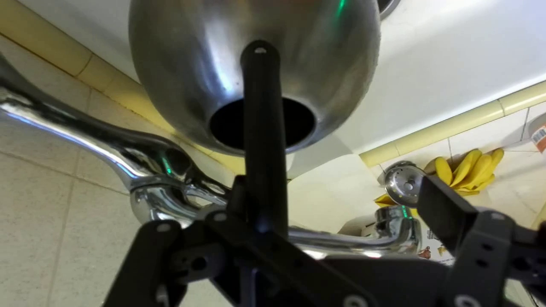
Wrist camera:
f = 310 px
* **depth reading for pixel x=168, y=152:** 18.3 cm
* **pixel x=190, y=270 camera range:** 11.3 cm
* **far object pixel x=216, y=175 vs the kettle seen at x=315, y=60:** pixel x=216, y=175
